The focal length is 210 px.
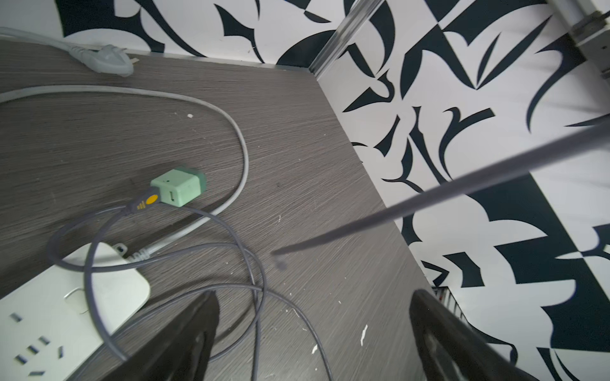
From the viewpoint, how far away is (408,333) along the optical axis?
465 millimetres

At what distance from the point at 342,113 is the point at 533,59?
1.411 ft

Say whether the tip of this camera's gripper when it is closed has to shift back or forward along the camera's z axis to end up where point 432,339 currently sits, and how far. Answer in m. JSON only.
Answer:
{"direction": "back", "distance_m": 0.023}

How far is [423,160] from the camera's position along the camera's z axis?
0.577 m

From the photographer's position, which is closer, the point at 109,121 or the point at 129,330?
the point at 129,330

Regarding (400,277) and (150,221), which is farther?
(400,277)

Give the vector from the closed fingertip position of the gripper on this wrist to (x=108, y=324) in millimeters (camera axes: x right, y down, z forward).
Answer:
(-176, 64, 89)

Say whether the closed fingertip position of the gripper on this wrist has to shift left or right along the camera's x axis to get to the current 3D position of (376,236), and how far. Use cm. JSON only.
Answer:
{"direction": "right", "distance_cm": 16.6}

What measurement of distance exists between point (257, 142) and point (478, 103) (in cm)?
49.0

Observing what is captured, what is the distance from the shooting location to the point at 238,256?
0.304 meters

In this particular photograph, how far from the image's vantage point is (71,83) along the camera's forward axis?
0.260 metres

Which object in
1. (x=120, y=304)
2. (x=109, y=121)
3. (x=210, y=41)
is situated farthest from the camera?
(x=210, y=41)

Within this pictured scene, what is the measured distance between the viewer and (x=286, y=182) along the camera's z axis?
41.6cm

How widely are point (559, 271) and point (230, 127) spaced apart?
75.6 centimetres

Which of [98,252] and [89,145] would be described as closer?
[98,252]

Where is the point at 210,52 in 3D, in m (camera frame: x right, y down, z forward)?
(-0.204, -0.249, 0.432)

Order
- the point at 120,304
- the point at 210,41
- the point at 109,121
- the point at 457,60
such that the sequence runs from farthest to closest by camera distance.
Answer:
1. the point at 457,60
2. the point at 210,41
3. the point at 109,121
4. the point at 120,304

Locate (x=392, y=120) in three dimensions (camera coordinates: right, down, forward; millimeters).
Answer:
(228, -165, 596)

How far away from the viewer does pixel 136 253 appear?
226 mm

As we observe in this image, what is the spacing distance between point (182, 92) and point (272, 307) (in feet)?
1.146

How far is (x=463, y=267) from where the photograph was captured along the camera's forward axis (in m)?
0.594

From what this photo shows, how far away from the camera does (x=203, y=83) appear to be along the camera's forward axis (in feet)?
1.264

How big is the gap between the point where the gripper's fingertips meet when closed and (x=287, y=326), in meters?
0.260

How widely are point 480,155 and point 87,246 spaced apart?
2.242ft

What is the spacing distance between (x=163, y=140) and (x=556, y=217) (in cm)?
75.4

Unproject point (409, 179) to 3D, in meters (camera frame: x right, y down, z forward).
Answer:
(0.284, -0.010, 0.616)

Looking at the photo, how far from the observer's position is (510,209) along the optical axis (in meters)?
0.493
